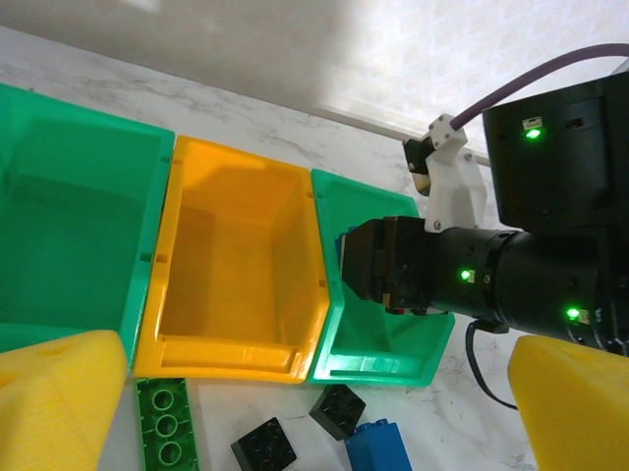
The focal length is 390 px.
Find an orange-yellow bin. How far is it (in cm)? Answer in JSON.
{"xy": [239, 299], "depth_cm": 33.4}
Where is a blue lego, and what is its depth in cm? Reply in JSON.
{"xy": [374, 446], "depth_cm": 28.0}
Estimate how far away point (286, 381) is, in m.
0.283
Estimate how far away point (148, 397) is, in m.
0.246
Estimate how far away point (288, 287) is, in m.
0.326
